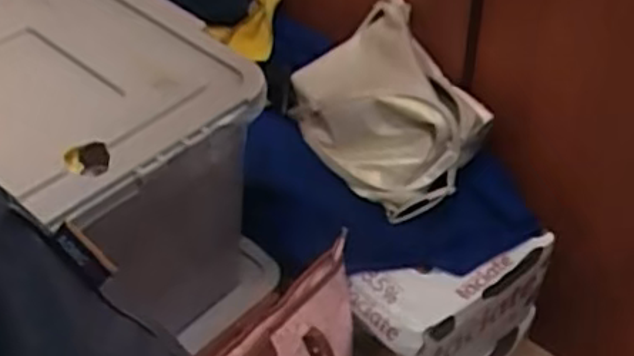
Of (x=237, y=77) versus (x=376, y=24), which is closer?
(x=237, y=77)

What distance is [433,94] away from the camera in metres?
1.15

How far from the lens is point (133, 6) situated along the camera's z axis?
109.4 centimetres

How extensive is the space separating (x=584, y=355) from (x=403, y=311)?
529 mm

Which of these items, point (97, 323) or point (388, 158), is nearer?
point (97, 323)

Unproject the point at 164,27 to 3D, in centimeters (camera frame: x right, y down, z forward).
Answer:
(-19.3, -19.1, 106.7)

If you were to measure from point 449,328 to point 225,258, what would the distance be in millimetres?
335

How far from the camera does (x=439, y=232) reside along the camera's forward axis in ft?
3.89

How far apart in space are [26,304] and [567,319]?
1381 millimetres

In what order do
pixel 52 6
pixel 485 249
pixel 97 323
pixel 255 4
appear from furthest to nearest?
pixel 255 4
pixel 485 249
pixel 52 6
pixel 97 323

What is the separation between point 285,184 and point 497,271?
1.113 feet

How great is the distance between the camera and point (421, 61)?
4.083ft

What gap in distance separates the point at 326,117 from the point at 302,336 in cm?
34.9

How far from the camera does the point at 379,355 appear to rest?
3.789 ft

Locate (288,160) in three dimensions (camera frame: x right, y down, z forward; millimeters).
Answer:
(-41, -25, 1199)

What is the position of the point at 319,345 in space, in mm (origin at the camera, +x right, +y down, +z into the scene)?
(4, 225, 1079)

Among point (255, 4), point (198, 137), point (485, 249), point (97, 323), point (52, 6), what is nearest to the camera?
point (97, 323)

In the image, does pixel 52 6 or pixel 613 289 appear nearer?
pixel 52 6

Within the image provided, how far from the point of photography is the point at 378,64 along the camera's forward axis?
4.055ft

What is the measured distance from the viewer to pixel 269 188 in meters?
1.21

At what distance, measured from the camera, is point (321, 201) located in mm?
1197

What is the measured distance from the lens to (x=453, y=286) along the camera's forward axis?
1.14 meters

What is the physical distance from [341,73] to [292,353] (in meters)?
0.45
